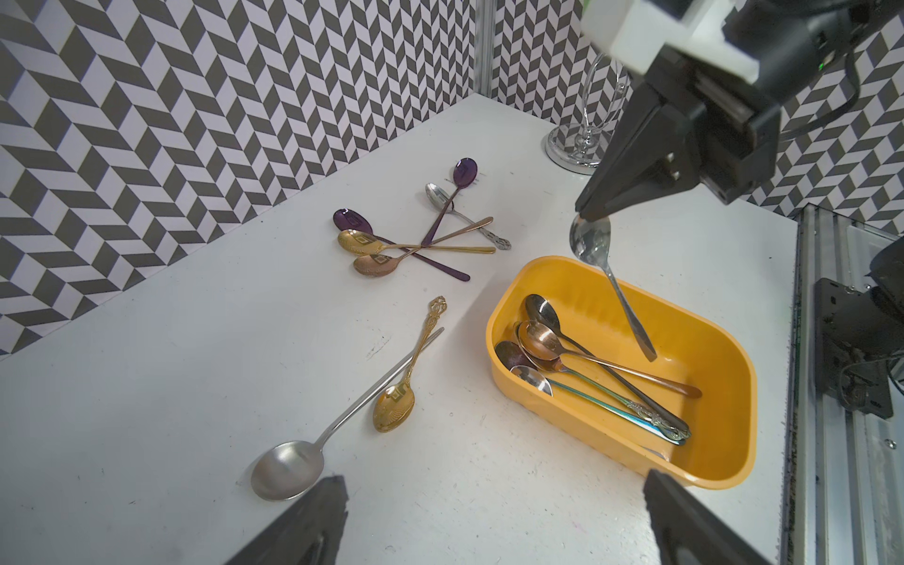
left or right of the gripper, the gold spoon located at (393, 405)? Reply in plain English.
Pretty sure it's left.
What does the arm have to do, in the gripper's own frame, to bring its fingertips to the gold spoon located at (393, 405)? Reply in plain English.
The gripper should go 7.8 cm to the left, 13.4 cm down and 16.6 cm forward.
